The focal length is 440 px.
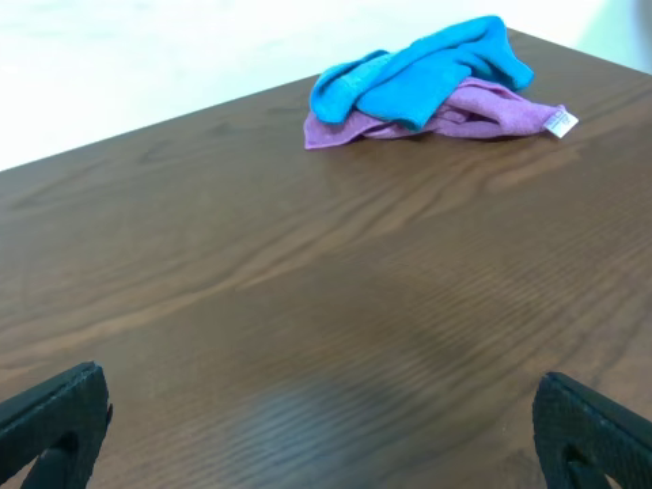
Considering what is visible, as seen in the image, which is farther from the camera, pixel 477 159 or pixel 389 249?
pixel 477 159

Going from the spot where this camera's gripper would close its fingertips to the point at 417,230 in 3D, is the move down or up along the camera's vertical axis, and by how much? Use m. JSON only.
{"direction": "up", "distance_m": 0.046}

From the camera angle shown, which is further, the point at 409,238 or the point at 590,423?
the point at 409,238

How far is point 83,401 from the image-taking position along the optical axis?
84mm

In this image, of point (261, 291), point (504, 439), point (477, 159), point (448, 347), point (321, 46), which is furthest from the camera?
point (321, 46)

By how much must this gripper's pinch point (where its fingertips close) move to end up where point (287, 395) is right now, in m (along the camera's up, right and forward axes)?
(-0.055, -0.021, 0.165)

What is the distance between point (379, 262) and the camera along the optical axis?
330 mm

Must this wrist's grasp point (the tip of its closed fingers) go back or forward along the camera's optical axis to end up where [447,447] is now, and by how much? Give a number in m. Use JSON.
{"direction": "forward", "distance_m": 0.132}

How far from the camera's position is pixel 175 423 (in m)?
0.26

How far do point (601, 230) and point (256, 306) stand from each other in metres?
0.26

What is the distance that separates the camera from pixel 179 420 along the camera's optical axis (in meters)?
0.26

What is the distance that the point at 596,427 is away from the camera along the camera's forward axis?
74mm

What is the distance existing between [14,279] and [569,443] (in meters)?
0.43

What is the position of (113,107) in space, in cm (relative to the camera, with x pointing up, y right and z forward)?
(17.6, -27.5, 56.1)

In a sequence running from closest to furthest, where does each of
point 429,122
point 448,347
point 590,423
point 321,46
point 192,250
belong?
point 590,423 → point 448,347 → point 192,250 → point 429,122 → point 321,46

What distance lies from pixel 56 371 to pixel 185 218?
0.544 feet

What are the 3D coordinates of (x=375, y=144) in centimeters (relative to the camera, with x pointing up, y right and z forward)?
(10.3, 5.1, 45.5)

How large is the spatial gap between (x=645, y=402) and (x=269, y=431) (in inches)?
7.85

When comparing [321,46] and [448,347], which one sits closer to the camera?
[448,347]

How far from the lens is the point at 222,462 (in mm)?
236

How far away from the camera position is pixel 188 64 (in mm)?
565

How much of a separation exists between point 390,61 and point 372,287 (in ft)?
0.79

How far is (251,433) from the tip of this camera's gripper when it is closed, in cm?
17.1

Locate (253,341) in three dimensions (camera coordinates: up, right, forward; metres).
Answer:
(-0.065, -0.048, 0.292)

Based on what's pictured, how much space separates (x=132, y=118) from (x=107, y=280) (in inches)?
11.96

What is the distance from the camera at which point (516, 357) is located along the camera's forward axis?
258mm

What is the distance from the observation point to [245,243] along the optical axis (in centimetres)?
36.7
